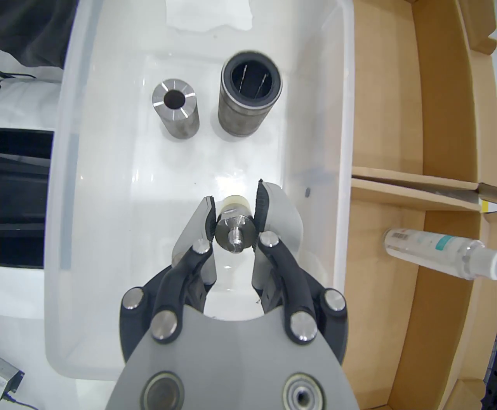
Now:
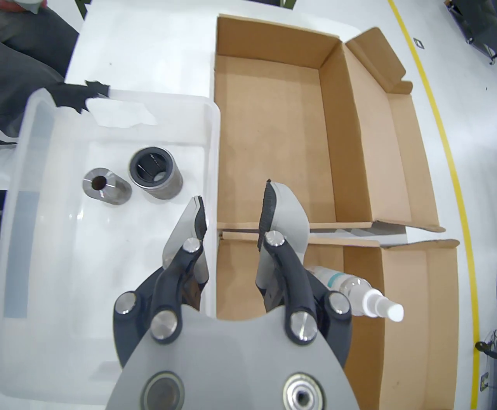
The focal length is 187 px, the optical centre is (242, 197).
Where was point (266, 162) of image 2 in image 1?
[356, 103]
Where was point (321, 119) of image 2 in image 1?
[415, 62]
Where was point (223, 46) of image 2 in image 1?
out of view
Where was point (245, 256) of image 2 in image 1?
hidden
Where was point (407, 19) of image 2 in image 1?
out of view
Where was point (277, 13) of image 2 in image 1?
out of view
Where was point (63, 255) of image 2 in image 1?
[117, 195]
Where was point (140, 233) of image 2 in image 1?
[210, 175]
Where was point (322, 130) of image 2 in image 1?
[416, 74]
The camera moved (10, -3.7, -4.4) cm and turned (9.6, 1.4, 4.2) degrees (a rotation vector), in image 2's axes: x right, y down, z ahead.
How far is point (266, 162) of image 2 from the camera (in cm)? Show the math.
In image 1: (356, 103)
Lens distortion: too large to triangulate
Estimated depth ≈ 30.5 cm
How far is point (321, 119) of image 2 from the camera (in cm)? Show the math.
In image 1: (415, 62)
Lens distortion: too large to triangulate
Estimated depth ≈ 33.8 cm
